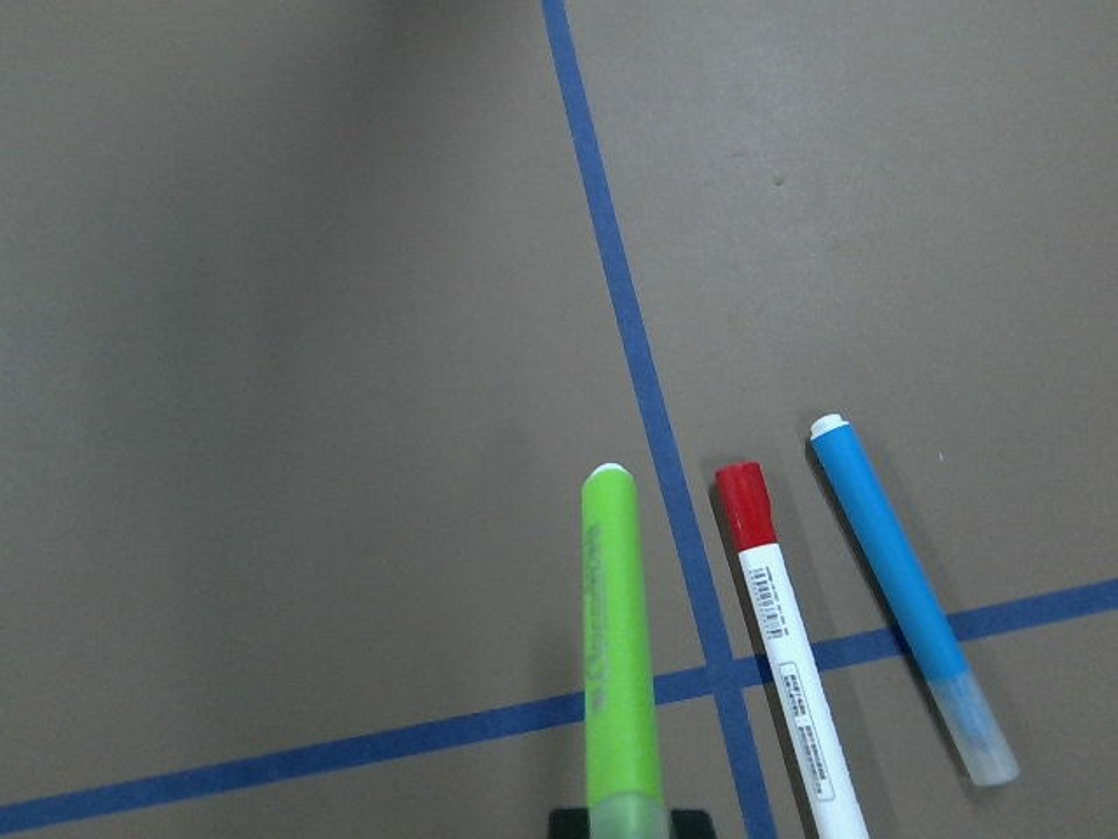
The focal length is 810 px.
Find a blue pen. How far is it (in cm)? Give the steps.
Position in the image: (980, 741)
Opposite edges: (821, 417), (1000, 783)
Size in the image = √((1000 - 821)² + (783 - 417)²) = 407 px
Real size ≈ 13.3 cm
Depth = focal length · real size / size in the image = 810 · 13.3 / 407 = 26.5 cm
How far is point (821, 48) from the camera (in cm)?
34.9
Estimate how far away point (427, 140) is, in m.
0.355
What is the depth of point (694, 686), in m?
0.287
